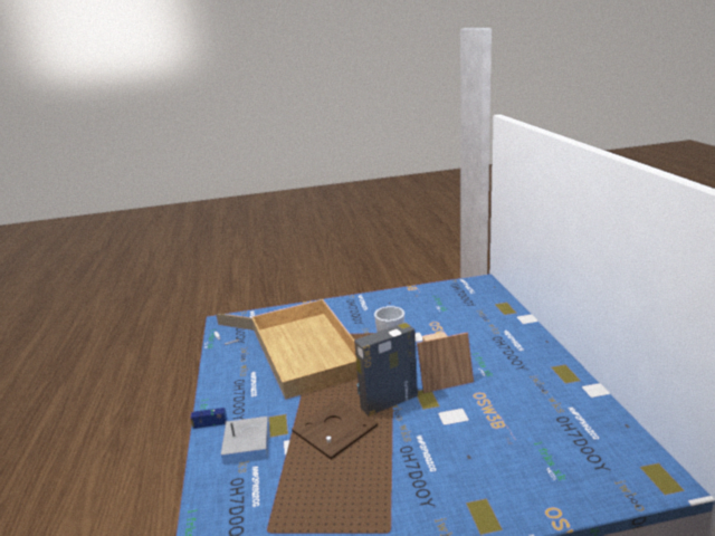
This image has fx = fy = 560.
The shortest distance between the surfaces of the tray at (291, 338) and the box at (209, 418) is 129 mm.
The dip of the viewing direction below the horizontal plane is 24°.
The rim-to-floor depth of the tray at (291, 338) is 45 mm.
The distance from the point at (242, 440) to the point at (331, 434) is 173 mm.
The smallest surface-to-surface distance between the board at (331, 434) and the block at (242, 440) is 47 mm.
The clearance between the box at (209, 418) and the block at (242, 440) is 21 mm.
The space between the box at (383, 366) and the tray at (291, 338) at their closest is 95 mm.
